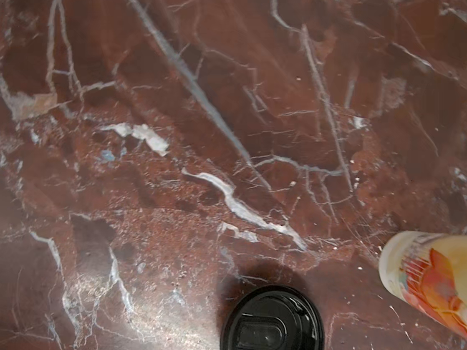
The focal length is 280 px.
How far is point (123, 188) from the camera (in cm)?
23.0
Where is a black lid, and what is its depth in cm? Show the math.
Pixel: (272, 337)
Opposite edges: (220, 344), (322, 344)
Span in pixels = 322 - 220 = 102 px
Actual span ≈ 8.8 cm
Depth = focal length · actual span / span in pixels = 280 · 8.8 / 102 = 24.2 cm
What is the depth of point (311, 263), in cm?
25.4
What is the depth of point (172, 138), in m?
0.233
